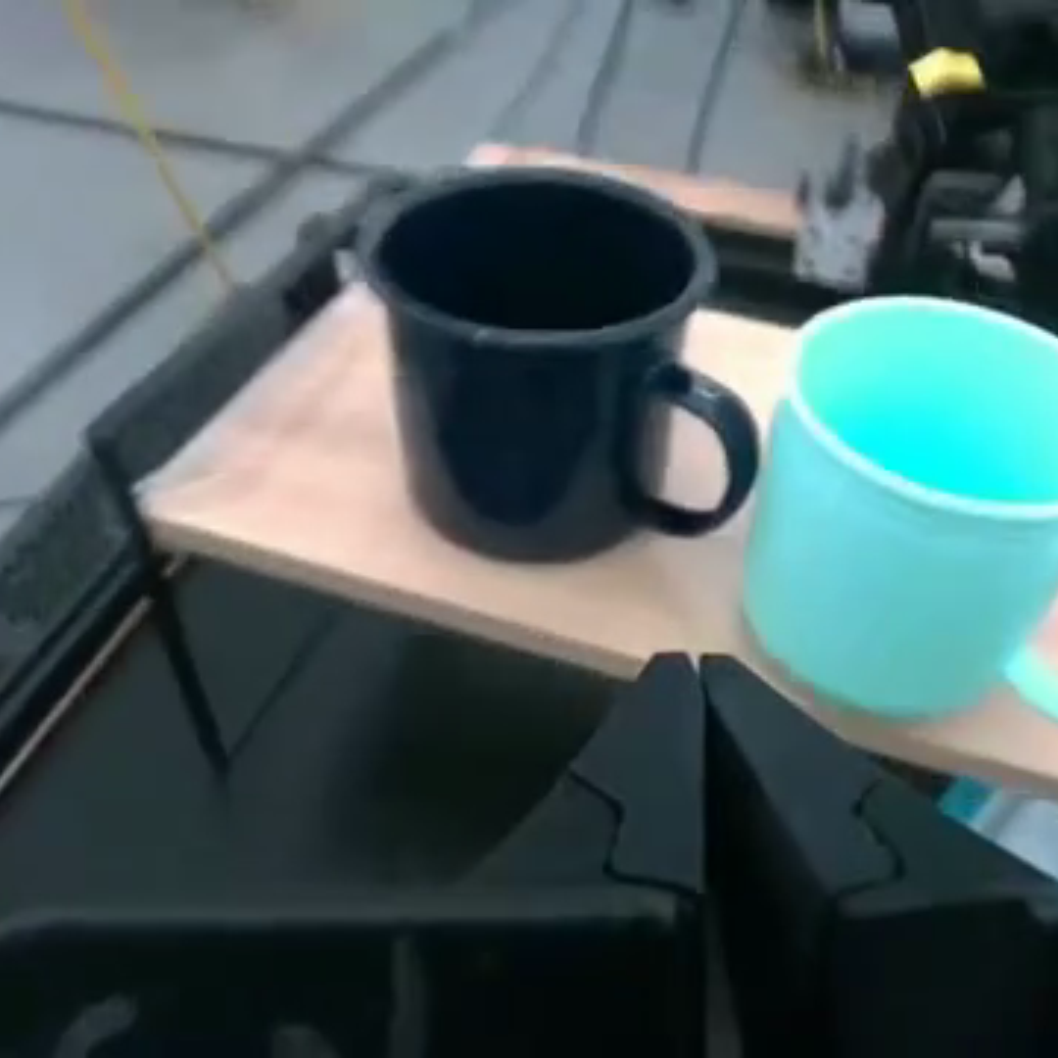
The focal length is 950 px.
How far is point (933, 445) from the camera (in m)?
0.270
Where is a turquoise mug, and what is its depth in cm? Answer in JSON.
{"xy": [941, 501], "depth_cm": 21.2}
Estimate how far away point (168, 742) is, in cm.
41.7
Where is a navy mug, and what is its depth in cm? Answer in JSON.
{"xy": [533, 351], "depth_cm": 24.2}
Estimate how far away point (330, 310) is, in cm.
39.9
